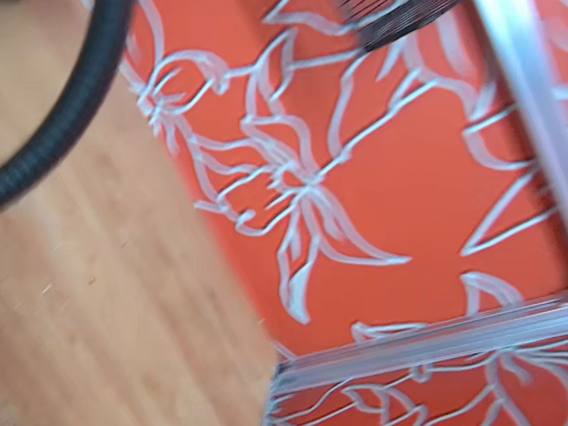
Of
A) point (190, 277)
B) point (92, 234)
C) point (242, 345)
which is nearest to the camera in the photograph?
point (92, 234)

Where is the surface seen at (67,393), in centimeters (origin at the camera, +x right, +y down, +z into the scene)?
(-16.9, 13.6, 32.3)

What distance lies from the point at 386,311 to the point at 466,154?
0.222m

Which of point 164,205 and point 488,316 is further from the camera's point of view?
point 488,316

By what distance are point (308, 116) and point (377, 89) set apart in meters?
0.081

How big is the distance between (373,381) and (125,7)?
69.0cm

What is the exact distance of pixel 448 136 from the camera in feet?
2.075

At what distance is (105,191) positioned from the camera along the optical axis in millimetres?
473

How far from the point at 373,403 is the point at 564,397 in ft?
0.640

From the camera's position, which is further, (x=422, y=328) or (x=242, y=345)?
(x=422, y=328)

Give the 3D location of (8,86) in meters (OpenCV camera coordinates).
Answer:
(-0.258, -0.117, 0.389)

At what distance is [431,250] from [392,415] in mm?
206

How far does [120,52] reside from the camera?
0.094 metres

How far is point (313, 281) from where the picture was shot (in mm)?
722

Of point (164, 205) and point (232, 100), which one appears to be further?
point (232, 100)

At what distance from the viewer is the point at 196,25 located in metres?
0.620

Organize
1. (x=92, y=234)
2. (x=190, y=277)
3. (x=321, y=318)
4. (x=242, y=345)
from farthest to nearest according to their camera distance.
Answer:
(x=321, y=318) → (x=242, y=345) → (x=190, y=277) → (x=92, y=234)

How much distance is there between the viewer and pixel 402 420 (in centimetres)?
62.4

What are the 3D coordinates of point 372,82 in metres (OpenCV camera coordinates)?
(0.092, -0.144, 0.622)

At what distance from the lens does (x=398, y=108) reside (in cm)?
62.9

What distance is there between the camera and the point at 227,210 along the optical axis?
0.700 m

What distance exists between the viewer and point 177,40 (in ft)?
2.057

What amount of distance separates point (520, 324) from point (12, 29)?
0.679 metres
